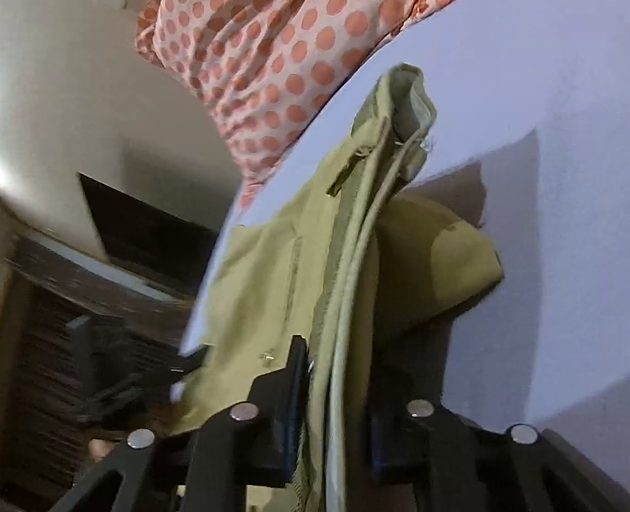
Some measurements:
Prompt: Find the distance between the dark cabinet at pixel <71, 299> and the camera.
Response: Approx. 276.5 centimeters.

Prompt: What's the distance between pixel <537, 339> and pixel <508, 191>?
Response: Approx. 5.5 centimeters.

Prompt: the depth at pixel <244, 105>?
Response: Approx. 46.2 centimeters.

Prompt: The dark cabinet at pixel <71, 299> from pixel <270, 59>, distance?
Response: Approx. 341.8 centimeters.

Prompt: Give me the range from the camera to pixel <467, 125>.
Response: Approx. 14.2 centimeters.

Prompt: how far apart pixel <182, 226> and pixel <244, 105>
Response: Approx. 63.1 centimeters.

